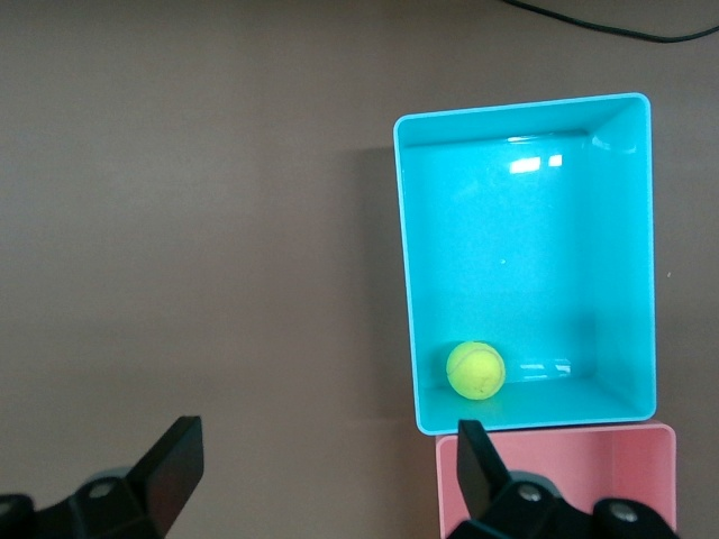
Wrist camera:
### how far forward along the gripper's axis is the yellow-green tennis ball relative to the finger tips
0.310 meters

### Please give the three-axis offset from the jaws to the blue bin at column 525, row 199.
0.207 meters to the right / 0.104 meters up / 0.363 meters forward

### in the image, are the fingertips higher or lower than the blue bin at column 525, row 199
lower

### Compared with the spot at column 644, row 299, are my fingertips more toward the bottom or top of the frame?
bottom

